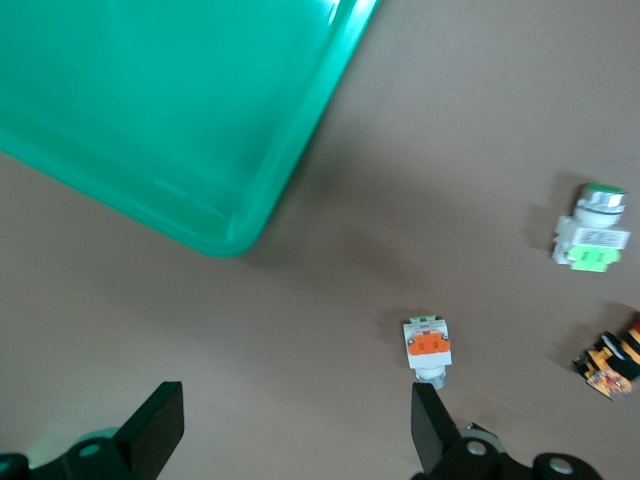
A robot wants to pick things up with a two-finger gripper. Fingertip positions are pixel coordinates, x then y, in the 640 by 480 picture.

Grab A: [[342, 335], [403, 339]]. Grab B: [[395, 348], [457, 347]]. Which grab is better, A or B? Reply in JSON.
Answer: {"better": "B", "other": "finger_hits_object"}

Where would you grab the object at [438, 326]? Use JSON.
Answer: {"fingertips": [[397, 356], [459, 349]]}

